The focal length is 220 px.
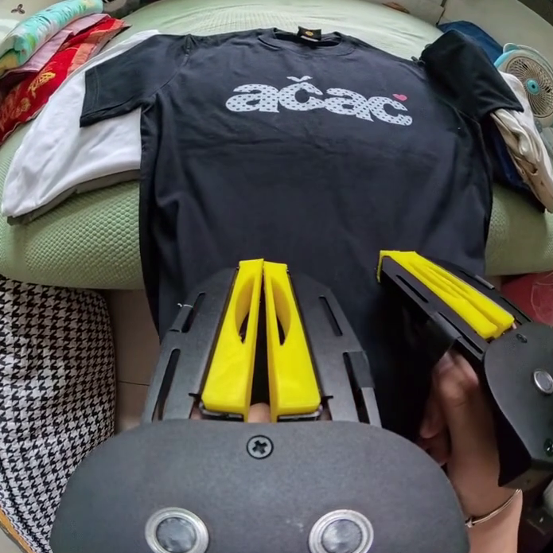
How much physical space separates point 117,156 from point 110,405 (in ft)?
2.214

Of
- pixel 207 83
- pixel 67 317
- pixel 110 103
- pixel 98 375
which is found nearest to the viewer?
pixel 110 103

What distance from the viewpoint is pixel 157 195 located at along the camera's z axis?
225mm

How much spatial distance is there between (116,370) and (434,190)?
89.8cm

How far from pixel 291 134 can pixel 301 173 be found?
66 millimetres

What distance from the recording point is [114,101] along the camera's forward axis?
0.224 m

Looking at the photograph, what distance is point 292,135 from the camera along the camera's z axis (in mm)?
258

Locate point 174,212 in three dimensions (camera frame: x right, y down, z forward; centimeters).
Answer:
(-10.7, -6.8, 21.5)

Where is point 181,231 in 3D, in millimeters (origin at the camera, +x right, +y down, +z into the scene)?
(-95, -45, 210)

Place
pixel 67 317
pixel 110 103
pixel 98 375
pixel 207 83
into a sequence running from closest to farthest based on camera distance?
1. pixel 110 103
2. pixel 207 83
3. pixel 67 317
4. pixel 98 375

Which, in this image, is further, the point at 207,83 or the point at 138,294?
the point at 138,294

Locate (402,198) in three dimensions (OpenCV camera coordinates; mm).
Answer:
(155, -94, 240)

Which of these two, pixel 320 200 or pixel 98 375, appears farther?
pixel 98 375

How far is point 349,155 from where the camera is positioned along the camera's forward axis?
9.94 inches

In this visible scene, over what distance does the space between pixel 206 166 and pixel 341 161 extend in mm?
165

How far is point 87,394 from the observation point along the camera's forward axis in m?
0.412

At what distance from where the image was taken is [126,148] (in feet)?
0.749

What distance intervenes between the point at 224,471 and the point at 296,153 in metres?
0.293

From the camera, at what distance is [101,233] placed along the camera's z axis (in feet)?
0.764

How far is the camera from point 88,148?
221 mm

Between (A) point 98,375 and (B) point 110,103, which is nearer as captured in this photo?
(B) point 110,103

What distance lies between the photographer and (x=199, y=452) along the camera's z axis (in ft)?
0.143

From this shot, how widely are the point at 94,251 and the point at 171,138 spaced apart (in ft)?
0.602
